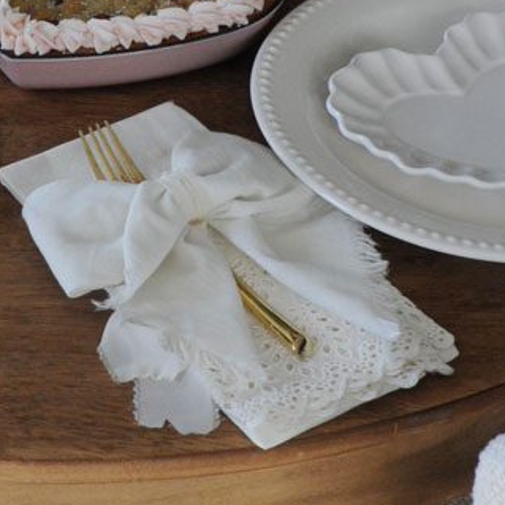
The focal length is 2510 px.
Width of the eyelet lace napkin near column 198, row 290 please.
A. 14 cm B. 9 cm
A
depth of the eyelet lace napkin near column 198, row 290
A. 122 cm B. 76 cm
A
